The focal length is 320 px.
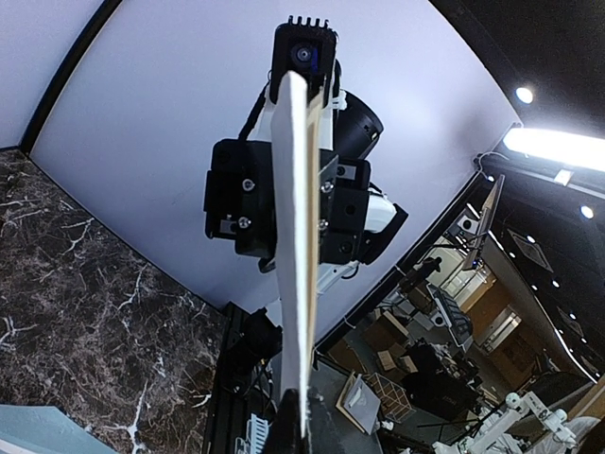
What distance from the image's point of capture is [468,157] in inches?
30.02

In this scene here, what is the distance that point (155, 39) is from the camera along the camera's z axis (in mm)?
631

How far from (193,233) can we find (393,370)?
312.7 cm

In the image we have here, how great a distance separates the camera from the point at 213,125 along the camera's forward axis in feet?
2.313

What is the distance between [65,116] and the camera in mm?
663

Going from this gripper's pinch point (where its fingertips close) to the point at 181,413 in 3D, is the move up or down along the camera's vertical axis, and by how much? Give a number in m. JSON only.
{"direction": "down", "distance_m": 0.241}

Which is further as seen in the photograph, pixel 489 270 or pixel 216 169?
pixel 489 270

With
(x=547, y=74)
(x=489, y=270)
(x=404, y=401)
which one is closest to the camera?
(x=547, y=74)

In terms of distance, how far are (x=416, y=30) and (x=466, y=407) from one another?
13.218ft

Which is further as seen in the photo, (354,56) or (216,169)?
(354,56)

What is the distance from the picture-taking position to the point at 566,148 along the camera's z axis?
43.3cm

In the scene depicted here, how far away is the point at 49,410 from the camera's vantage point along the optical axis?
0.254m

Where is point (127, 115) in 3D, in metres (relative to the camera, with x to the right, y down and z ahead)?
(-0.404, -0.271, 0.680)

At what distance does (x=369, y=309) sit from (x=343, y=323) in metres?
0.082

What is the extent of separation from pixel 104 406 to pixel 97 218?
1.783 feet

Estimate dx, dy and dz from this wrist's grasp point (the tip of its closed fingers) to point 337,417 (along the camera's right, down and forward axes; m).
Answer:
(0.102, 0.414, 0.614)

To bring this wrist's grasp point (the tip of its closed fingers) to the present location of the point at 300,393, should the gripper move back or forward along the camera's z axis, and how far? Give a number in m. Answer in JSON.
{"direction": "back", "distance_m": 0.018}

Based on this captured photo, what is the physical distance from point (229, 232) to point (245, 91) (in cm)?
57.1

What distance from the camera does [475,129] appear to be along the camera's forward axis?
29.09 inches

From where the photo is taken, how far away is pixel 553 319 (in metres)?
4.292

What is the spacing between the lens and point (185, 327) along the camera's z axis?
0.629 meters

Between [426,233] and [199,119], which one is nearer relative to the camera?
[199,119]

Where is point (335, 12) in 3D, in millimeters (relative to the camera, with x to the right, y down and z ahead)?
(94, -502, 638)

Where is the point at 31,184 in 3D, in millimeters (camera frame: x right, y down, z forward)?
(-597, -99, 564)

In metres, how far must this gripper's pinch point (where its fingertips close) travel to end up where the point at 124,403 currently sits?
0.429

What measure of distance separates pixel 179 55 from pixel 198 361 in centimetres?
66.8

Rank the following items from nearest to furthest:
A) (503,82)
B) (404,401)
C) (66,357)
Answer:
(66,357) → (503,82) → (404,401)
